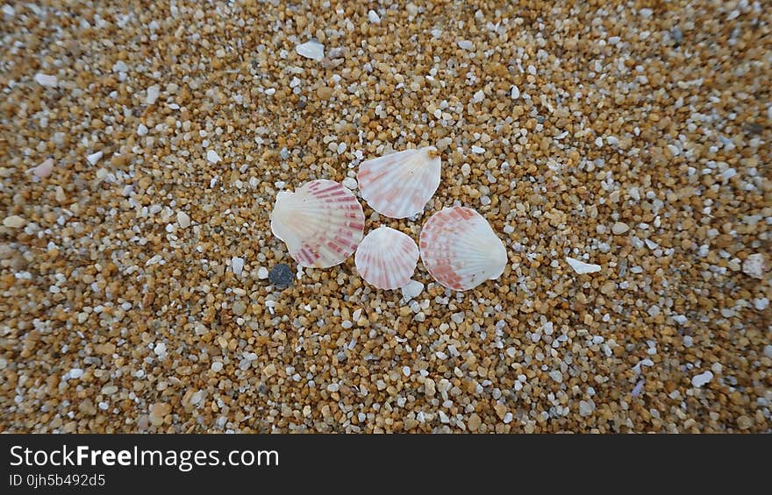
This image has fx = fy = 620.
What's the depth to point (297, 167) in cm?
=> 21.1 cm
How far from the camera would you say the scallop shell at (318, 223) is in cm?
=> 20.3 cm
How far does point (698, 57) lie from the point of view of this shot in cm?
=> 21.8 cm
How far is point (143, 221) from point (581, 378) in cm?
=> 15.1 cm
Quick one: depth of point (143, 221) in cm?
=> 20.6 cm
